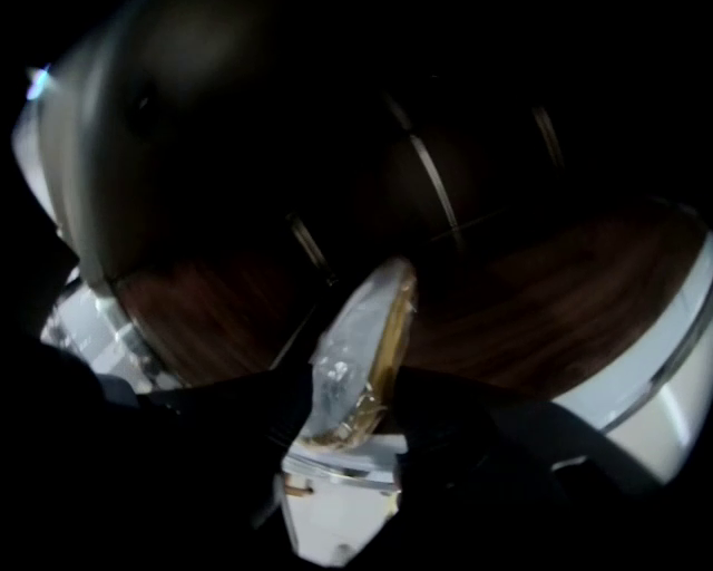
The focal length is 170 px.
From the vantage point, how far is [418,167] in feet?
1.219

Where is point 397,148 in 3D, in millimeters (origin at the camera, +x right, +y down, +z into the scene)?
(108, -345, 359)

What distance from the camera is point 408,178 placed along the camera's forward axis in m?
0.390

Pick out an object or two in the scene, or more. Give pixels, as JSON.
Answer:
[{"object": "slipper", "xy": [354, 346]}]

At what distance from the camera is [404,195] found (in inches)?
16.15

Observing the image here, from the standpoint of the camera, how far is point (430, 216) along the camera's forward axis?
1.381 ft

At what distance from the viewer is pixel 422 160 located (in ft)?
1.180

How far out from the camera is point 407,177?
0.389m

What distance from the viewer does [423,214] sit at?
42.2cm

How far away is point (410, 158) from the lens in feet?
1.195
